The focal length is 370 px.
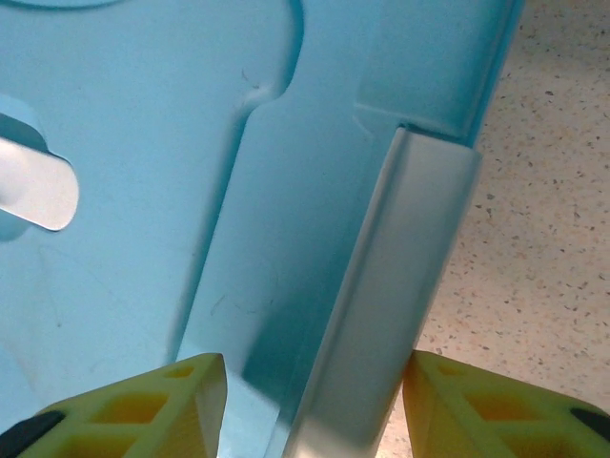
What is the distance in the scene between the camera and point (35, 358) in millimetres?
126

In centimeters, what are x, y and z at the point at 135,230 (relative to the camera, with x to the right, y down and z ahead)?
(-5.1, -0.1, 11.2)

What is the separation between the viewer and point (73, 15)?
0.122m

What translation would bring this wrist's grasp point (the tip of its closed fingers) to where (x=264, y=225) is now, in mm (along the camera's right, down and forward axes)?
(-12, -36, 3)

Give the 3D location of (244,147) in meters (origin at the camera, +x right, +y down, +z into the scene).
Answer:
(-0.016, -0.022, 0.098)

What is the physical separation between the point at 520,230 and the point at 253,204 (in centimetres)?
19.5

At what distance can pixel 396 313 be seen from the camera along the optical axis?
80 mm

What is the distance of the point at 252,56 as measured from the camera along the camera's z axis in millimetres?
96

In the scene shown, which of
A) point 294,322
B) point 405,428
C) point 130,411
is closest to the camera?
point 130,411

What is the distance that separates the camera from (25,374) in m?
0.129

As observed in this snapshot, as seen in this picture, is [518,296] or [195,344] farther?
[518,296]

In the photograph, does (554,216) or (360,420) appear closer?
(360,420)

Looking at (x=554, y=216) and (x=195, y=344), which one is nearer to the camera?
(x=195, y=344)

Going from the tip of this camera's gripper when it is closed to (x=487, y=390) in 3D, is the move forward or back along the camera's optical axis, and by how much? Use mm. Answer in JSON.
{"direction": "back", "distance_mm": 23}

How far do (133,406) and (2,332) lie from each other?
0.326ft

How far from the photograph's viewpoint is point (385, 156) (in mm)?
82

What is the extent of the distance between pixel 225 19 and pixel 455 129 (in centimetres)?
6.7

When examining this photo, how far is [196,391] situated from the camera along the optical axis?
0.072m

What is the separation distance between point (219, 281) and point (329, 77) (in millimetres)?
59

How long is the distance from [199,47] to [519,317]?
0.748 feet

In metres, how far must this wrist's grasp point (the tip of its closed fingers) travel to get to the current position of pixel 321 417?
0.011

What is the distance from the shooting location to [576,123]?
217 mm

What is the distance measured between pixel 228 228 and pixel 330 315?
3.6 centimetres

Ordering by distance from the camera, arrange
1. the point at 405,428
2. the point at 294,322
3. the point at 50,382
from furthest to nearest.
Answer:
the point at 405,428 > the point at 50,382 > the point at 294,322

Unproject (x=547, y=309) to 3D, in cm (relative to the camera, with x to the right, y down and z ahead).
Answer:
(14.5, 4.6, 22.1)

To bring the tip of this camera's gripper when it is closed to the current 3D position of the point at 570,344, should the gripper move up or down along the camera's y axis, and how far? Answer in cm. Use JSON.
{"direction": "down", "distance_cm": 3.1}

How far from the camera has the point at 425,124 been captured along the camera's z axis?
7.8 cm
